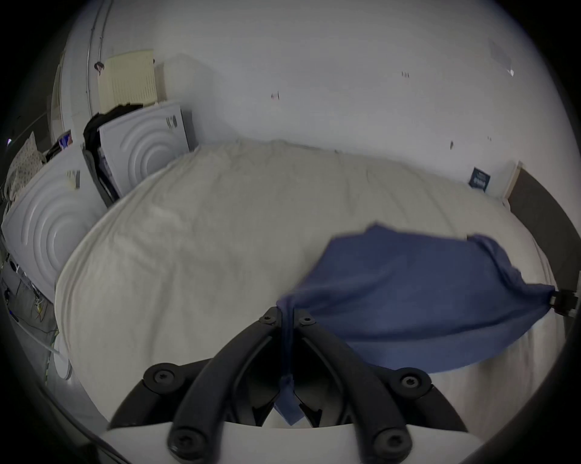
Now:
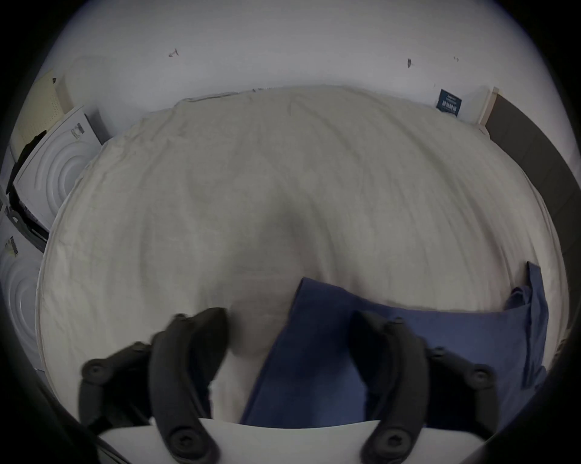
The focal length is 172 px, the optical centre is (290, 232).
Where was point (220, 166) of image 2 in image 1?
[342, 208]
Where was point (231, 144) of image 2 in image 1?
[343, 196]
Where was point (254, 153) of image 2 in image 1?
[360, 206]
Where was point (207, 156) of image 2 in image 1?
[330, 199]
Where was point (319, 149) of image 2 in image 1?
[393, 213]
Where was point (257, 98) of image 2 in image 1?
[345, 162]
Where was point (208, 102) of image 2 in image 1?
[304, 151]
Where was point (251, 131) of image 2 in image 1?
[353, 191]
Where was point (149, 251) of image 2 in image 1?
[307, 240]
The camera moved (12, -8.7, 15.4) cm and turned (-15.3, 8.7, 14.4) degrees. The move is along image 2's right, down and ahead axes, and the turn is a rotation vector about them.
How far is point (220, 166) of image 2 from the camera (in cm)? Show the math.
Same point in image 1: (342, 208)
Lens distortion: too large to triangulate
Estimated depth ≈ 19.7 cm
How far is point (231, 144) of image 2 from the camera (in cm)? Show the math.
Same point in image 1: (343, 196)
Lens distortion: too large to triangulate
Estimated depth ≈ 22.7 cm
